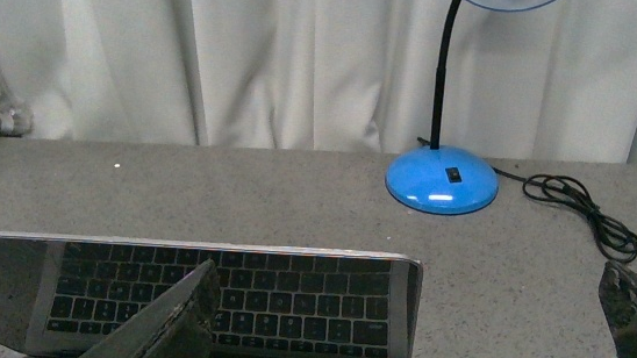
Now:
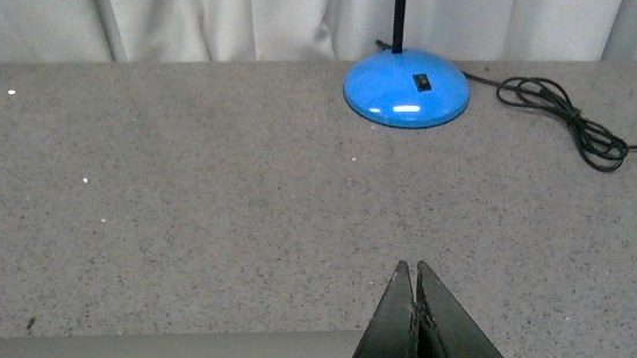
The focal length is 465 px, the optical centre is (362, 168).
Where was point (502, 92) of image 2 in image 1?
[528, 187]
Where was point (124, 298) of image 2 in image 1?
hidden
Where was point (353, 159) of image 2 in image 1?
[388, 238]
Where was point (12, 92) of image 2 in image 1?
[117, 165]
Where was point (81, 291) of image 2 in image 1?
hidden
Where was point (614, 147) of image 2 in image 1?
[629, 241]
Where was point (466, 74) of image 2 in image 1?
[496, 170]
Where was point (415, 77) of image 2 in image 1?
[447, 170]
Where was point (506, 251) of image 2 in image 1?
[517, 328]
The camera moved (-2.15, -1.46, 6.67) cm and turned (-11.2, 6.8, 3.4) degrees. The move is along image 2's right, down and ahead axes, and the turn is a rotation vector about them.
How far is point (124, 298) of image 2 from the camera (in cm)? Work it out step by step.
In image 1: hidden, so can't triangulate
Depth by eye ≈ 31.9 cm
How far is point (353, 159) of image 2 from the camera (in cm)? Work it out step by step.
In image 1: (388, 238)
Lens distortion: small
With the camera's turn undone = (388, 238) rotated by (11.2, -6.8, -3.4) degrees = (334, 147)
Parallax in x = 334 - 353 = -19 px
Pixels from centre = 334 - 362 = -28 px
Depth = (focal length · move right - pixels from centre · move ahead) / parallax = (465 · (-2.15) - (-28) · 6.67) / (-19) = (-999.75 - (-186.76)) / (-19) = -812.99 / (-19) = 42.8 cm
